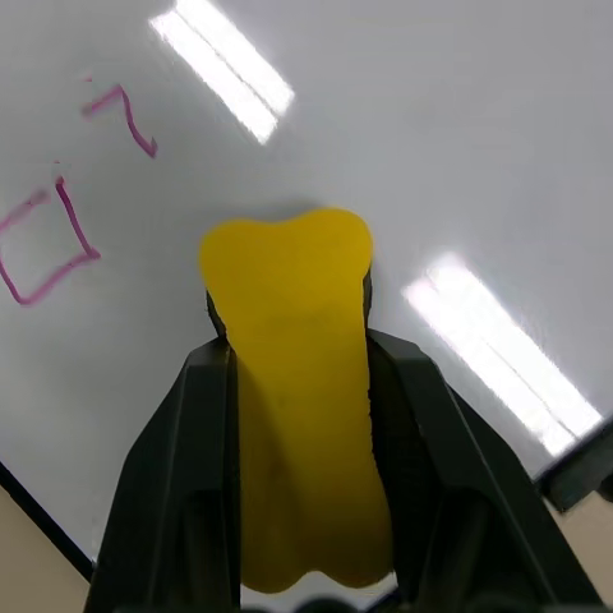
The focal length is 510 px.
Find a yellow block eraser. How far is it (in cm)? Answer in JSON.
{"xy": [296, 370], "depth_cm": 8.4}
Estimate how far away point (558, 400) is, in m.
0.112
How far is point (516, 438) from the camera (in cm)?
11.4
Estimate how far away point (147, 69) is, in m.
0.118
